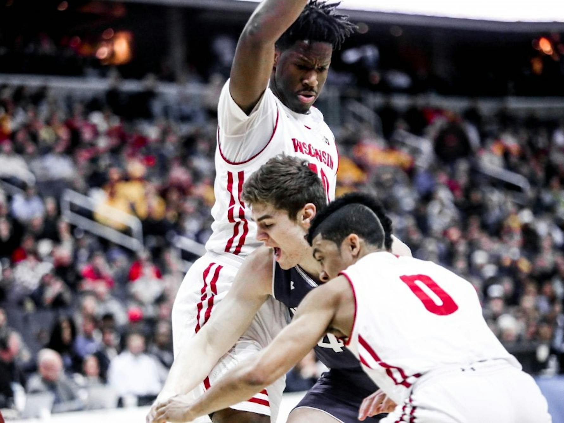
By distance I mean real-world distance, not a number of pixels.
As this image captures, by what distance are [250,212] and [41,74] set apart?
13.4 m

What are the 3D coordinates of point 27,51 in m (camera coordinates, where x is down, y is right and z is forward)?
(-3.15, -5.02, 16.99)

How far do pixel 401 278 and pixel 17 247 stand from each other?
8.90 metres

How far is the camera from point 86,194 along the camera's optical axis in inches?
520

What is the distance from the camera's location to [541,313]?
13956 millimetres

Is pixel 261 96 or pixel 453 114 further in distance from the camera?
pixel 453 114

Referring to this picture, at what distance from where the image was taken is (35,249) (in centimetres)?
1128

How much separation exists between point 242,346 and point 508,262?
37.9 feet

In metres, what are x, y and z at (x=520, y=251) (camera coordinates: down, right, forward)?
(0.74, 4.41, 15.88)

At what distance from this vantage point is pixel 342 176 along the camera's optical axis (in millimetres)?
16057

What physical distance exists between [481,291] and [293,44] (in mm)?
10433

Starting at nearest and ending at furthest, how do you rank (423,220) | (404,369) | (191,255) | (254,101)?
(404,369) < (254,101) < (191,255) < (423,220)

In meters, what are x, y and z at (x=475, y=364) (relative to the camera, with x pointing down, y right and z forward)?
(0.58, 0.73, 3.24)

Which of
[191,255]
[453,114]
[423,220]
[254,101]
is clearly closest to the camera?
[254,101]

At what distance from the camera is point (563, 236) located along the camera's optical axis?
17004 millimetres

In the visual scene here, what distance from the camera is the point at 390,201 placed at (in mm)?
15553

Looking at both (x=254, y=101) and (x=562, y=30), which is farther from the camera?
(x=562, y=30)

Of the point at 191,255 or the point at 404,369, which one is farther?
the point at 191,255

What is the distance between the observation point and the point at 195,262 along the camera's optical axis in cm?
460

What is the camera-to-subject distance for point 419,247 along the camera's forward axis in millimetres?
14411

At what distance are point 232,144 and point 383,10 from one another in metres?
13.2

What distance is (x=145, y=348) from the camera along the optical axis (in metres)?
10.4

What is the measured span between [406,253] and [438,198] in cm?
1227
